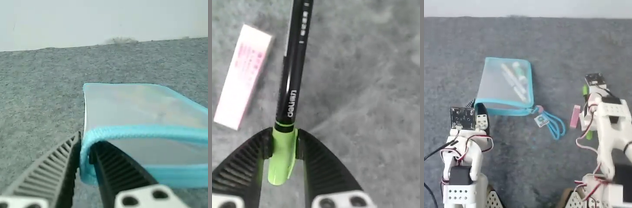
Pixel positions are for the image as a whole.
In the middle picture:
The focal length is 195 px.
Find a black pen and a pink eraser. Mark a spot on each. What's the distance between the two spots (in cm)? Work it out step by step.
Black pen: at (295, 56), depth ~ 10.0 cm
Pink eraser: at (243, 75), depth ~ 11.1 cm
Offset in the image plane ~ 3.1 cm
Depth offset = 11.1 - 10.0 = 1.1 cm
Straight-line distance = sqrt(offset in the image plane**2 + depth offset**2) = sqrt(3.1**2 + 1.1**2) = 3.3 cm
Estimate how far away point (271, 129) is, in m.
0.129
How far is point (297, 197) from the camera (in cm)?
15.8
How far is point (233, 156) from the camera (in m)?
0.099
